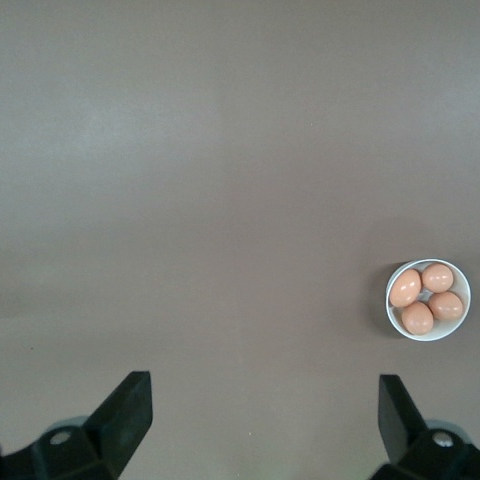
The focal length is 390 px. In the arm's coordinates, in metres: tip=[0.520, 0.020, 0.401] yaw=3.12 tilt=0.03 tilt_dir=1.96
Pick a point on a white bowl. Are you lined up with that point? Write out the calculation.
White bowl: pixel (442, 329)
Spot straight below the gripper: (281, 243)
Offset right in the image ≈ 0.227 m
Offset up in the image ≈ -0.121 m
Image right, in the arm's axes = (cos(yaw), sin(yaw)) = (cos(3.12), sin(3.12)) = (-1.000, 0.022)
Image up, in the arm's axes = (-sin(yaw), cos(yaw)) = (-0.022, -1.000)
Move = offset right × image right + offset up × image up = 0.227 × (-1.000, 0.022) + (-0.121) × (-0.022, -1.000) = (-0.224, 0.126) m
Goal = tip + move = (0.520, 0.020) + (-0.224, 0.126) = (0.296, 0.146) m
Length of the move = √((-0.224)² + 0.126²) = 0.257 m
Lined up (within 0.02 m)? 0.257 ≥ 0.02, so no
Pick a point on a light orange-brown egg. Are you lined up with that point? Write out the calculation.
Light orange-brown egg: pixel (446, 305)
Spot straight below the gripper: (281, 243)
Offset right in the image ≈ 0.229 m
Offset up in the image ≈ -0.085 m
Image right, in the arm's axes = (cos(yaw), sin(yaw)) = (cos(3.12), sin(3.12)) = (-1.000, 0.022)
Image up, in the arm's axes = (-sin(yaw), cos(yaw)) = (-0.022, -1.000)
Move = offset right × image right + offset up × image up = 0.229 × (-1.000, 0.022) + (-0.085) × (-0.022, -1.000) = (-0.227, 0.090) m
Goal = tip + move = (0.520, 0.020) + (-0.227, 0.090) = (0.293, 0.110) m
Length of the move = √((-0.227)² + 0.090²) = 0.244 m
Lined up (within 0.02 m)? 0.244 ≥ 0.02, so no
